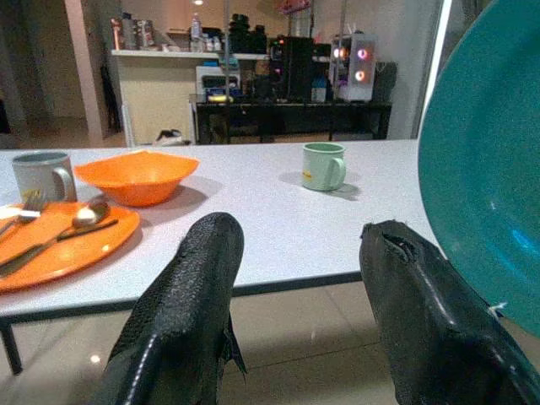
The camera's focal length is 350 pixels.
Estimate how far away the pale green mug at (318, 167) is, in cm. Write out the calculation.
Physical size: about 7.9 cm
Edges: (303, 167), (345, 167)
Size in the image = 345 - 303 = 42 px
Distance from the camera = focal length * physical size / size in the image = 350 * 7.9 / 42 = 65.8 cm
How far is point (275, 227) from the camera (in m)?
0.497
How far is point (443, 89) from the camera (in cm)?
20.0
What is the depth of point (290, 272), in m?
0.382
